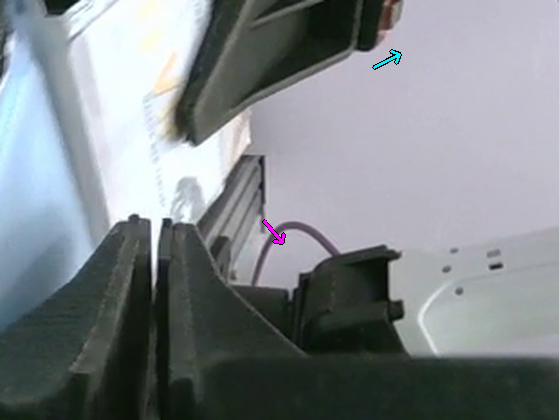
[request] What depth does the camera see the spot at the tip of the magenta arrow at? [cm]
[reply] 82.6 centimetres
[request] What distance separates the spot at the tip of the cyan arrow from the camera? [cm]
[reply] 73.8 centimetres
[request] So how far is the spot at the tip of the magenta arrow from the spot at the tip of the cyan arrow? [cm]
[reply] 24.7 centimetres
